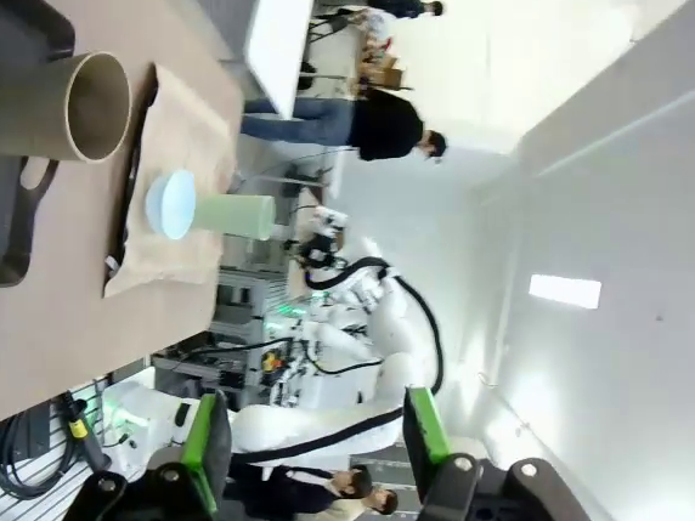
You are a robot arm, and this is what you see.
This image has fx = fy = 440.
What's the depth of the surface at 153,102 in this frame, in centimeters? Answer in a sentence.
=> The surface at 153,102 has a depth from the camera of 58.3 cm.
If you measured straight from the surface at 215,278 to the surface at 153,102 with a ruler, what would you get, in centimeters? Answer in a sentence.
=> In the real scene, the surface at 215,278 and the surface at 153,102 are separated by 56.2 cm, point to point.
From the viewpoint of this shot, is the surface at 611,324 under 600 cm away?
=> Yes.
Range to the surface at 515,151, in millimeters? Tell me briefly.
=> The surface at 515,151 sits 4544 mm from the camera.
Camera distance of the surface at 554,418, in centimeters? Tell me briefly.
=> The depth of the surface at 554,418 is 281.5 cm.
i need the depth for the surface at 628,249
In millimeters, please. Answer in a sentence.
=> Along the camera's viewing axis, the surface at 628,249 is 2353 mm out.
